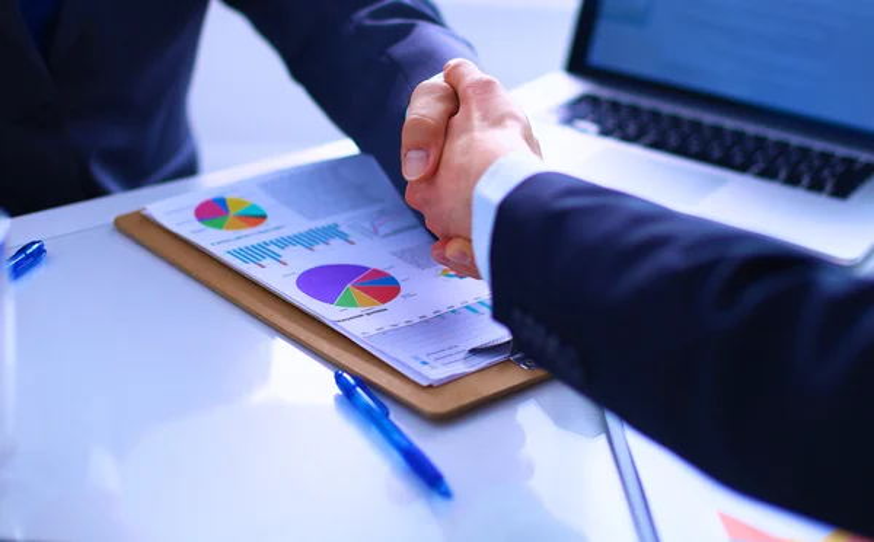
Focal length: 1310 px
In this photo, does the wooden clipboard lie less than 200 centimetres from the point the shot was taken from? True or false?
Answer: True.
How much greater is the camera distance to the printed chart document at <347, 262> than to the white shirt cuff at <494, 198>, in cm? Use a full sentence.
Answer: Measured from the camera, the printed chart document at <347, 262> sits behind the white shirt cuff at <494, 198> by 17.2 centimetres.
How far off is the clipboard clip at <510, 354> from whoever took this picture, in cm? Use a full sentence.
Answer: The camera's distance to the clipboard clip at <510, 354> comes out to 90.9 centimetres.
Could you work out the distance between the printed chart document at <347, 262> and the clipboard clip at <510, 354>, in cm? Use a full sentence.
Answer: From the printed chart document at <347, 262> to the clipboard clip at <510, 354> it is 16.0 centimetres.
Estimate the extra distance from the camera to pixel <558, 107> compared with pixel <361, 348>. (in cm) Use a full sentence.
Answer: Compared with pixel <361, 348>, pixel <558, 107> is farther from the lens by 43.9 centimetres.
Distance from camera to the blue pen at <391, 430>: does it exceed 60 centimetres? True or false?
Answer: True.
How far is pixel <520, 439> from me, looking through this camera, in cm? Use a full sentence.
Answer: Seen from the camera, pixel <520, 439> lies at a depth of 84.7 centimetres.
